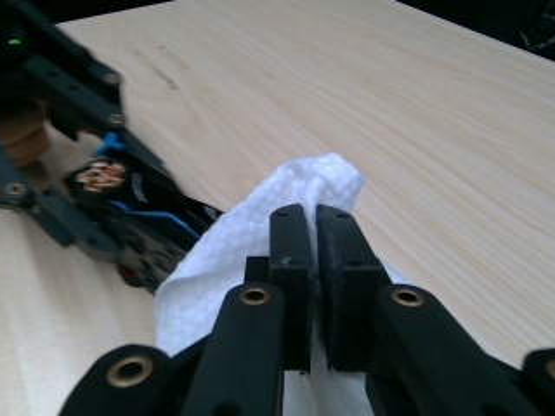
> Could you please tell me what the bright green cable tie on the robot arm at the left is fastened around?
The tie is blue, not green.
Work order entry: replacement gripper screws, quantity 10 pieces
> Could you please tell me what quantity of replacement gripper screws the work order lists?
The work order lists 10 pieces.
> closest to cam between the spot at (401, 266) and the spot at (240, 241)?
the spot at (240, 241)
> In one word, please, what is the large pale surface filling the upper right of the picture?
Table
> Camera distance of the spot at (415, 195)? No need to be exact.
About 0.24 m.
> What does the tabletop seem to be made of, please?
It seems to be made of light-coloured wood or a wood-look laminate.
